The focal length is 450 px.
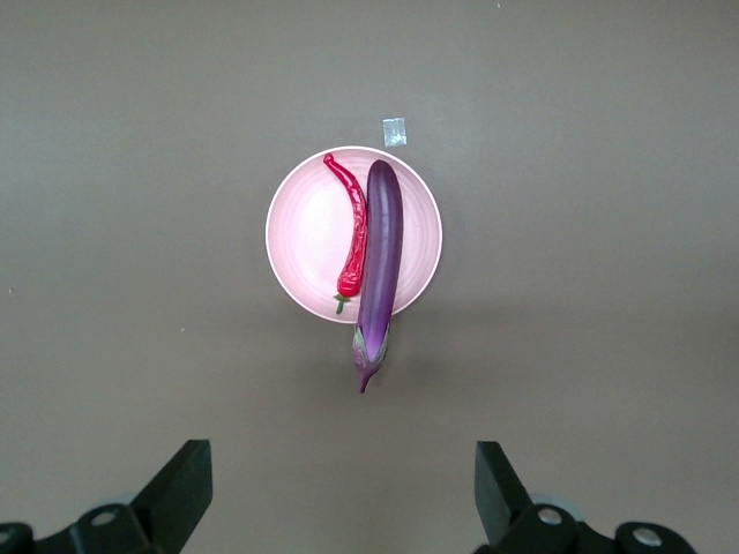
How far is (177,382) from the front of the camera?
0.562m

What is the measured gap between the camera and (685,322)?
0.519 m

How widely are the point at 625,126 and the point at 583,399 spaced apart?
1.048 feet

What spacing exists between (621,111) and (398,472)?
498 millimetres

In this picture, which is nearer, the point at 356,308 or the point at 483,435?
the point at 356,308

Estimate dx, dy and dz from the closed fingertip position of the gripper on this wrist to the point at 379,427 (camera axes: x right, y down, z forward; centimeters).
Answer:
(1.8, 11.9, 39.3)

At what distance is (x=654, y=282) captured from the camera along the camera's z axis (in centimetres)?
51.4

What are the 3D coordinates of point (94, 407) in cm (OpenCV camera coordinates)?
(-36.0, 16.3, 57.3)

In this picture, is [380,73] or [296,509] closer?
[380,73]

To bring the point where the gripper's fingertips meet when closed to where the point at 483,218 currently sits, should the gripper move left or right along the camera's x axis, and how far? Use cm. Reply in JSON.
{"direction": "right", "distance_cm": 13.7}

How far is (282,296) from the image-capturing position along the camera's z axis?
21.21 inches

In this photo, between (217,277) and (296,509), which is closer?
(217,277)

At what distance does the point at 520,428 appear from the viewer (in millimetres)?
548

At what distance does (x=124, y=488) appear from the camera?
58.8cm

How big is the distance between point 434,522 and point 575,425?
217mm

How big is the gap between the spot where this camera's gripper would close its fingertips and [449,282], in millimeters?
381

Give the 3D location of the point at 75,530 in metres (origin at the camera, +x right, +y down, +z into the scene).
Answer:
(-0.067, 0.056, 0.100)

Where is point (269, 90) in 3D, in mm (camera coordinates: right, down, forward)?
(-117, -216, 503)

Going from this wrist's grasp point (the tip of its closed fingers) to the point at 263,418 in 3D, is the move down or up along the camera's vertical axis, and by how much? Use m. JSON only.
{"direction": "down", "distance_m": 0.110}

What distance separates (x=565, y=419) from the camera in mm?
544

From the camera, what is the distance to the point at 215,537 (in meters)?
0.592

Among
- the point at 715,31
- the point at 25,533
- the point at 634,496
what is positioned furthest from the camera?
the point at 634,496

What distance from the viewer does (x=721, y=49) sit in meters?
0.474

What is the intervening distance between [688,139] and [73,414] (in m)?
0.813

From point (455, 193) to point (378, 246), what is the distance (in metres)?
0.120

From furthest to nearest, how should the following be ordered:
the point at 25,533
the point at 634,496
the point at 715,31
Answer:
the point at 634,496 > the point at 715,31 > the point at 25,533

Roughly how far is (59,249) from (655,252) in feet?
2.325
